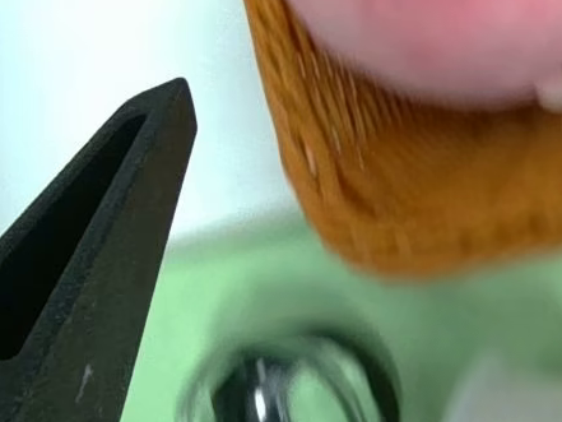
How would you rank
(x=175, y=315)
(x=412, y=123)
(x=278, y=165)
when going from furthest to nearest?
(x=175, y=315) > (x=278, y=165) > (x=412, y=123)

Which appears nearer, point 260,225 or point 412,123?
point 412,123

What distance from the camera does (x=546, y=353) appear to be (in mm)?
300

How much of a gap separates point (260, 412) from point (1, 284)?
258 mm

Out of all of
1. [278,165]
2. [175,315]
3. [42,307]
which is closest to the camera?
[42,307]

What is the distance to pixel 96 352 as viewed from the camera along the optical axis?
0.091 m

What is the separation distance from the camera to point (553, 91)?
226mm

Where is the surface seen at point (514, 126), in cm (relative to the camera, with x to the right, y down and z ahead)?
(8.0, -2.9, 27.3)

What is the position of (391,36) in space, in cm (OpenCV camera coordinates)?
(2.8, -4.4, 20.6)

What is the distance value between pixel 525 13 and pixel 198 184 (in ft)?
0.670

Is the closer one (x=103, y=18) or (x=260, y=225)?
(x=260, y=225)

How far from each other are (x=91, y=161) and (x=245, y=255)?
26.4 cm

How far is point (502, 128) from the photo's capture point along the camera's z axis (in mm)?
277

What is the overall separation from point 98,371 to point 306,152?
16.5 centimetres

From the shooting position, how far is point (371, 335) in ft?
1.102

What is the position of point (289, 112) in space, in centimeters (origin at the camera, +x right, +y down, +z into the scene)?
(0.3, -3.0, 25.2)

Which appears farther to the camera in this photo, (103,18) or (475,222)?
(103,18)

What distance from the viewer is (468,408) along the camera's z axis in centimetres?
23.6

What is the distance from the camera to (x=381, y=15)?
0.669 feet

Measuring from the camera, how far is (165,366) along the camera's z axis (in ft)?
1.276

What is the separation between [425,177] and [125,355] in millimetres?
174

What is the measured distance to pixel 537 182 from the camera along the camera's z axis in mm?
222

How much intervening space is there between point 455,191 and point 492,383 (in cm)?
5.8
